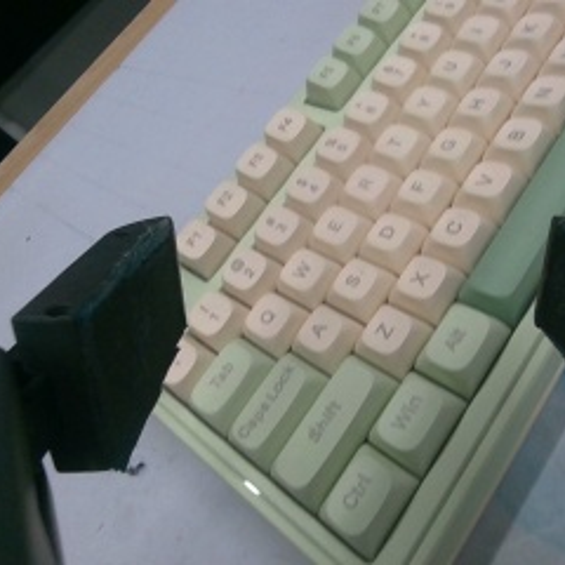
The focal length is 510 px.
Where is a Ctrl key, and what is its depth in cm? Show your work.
Pixel: (366, 500)
Edges: (337, 481), (396, 521)
Size in the image = sqrt((396 - 337)**2 + (521 - 481)**2) = 71 px
True size ~ 1.7 cm
Depth = focal length * true size / size in the image = 510 * 1.7 / 71 = 12.2 cm
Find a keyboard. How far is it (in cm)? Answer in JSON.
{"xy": [488, 116], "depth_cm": 17.0}
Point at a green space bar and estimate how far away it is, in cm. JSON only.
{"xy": [502, 283], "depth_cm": 13.9}
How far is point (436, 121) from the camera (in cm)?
18.0
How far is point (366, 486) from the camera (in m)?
0.13
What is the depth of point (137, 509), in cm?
18.5
